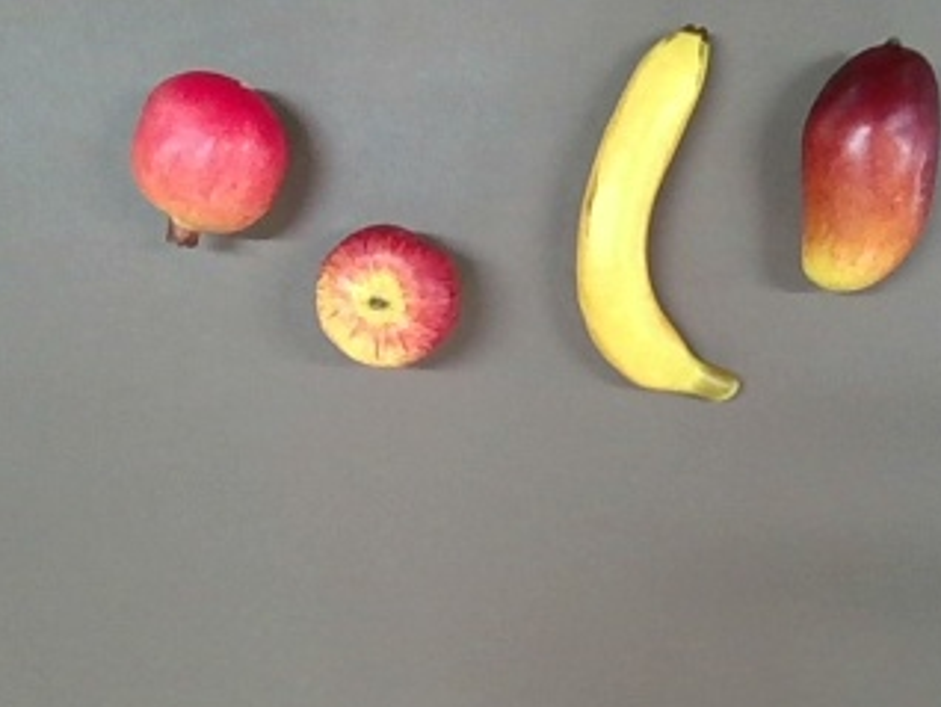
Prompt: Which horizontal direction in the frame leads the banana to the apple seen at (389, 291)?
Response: left

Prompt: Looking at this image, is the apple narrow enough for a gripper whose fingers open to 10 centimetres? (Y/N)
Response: Y

